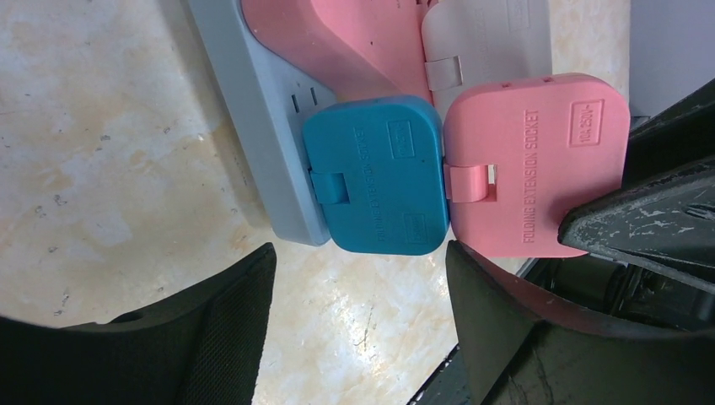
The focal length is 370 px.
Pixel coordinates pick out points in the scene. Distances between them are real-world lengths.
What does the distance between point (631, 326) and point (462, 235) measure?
0.262 ft

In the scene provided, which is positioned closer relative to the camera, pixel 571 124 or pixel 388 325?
pixel 571 124

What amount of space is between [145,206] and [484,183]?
0.139 meters

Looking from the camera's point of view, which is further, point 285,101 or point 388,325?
point 388,325

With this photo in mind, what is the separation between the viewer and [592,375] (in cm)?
5.8

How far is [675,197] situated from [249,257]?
136 millimetres

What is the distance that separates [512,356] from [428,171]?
2.72 inches

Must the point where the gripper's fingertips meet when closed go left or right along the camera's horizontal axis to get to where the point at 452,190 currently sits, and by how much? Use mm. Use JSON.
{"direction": "right", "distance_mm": 33}

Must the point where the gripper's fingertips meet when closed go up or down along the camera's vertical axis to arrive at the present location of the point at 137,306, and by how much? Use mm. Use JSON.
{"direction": "down", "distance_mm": 27}

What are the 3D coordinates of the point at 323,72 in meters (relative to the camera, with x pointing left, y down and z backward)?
(0.016, -0.052, -0.146)

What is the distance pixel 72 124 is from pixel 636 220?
201mm

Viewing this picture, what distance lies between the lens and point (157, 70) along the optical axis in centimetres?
14.8

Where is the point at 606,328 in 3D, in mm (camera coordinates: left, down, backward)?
(-42, 22, -62)

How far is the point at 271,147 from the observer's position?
14.2 cm

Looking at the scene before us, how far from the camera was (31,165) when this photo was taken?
0.129m

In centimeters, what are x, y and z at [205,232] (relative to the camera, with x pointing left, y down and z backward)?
(7.5, 1.4, -17.2)

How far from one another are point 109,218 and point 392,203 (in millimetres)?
115

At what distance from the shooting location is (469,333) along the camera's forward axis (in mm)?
118

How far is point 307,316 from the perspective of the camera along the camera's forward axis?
22.0cm

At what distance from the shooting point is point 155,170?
0.506 ft

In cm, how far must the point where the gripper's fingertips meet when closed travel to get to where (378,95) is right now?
7.1

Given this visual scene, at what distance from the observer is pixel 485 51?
0.175 m

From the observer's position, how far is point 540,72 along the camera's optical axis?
0.571 ft

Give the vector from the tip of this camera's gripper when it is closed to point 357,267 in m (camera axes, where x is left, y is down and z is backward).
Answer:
(0.004, 0.023, -0.088)

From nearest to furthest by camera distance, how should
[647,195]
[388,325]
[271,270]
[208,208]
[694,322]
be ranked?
[647,195] < [271,270] < [208,208] < [388,325] < [694,322]

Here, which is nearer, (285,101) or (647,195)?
(647,195)

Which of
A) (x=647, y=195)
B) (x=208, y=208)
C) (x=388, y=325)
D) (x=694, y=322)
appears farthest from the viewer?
(x=694, y=322)
